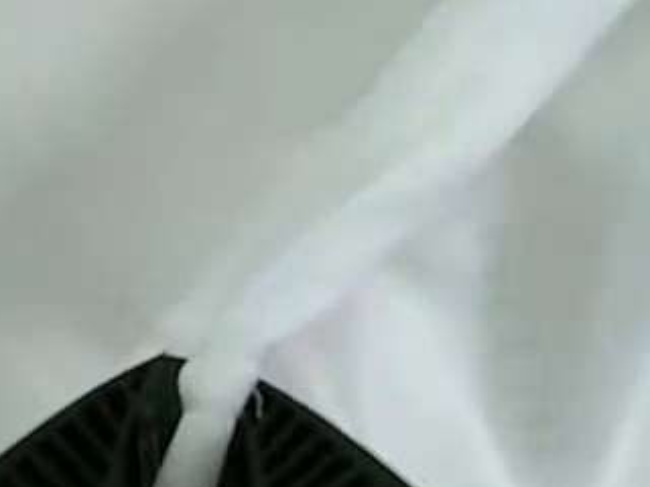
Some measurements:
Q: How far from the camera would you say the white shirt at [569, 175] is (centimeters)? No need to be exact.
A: Around 17 centimeters.
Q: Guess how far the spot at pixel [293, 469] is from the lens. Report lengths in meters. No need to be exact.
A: Around 0.11 meters.
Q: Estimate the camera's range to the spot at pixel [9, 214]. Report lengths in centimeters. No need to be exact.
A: Around 19 centimeters.
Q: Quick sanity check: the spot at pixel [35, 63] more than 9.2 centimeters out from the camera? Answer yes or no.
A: Yes.
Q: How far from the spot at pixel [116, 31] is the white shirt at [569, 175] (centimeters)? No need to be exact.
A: Around 9 centimeters.
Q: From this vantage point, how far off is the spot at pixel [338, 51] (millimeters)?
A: Around 178 millimeters.
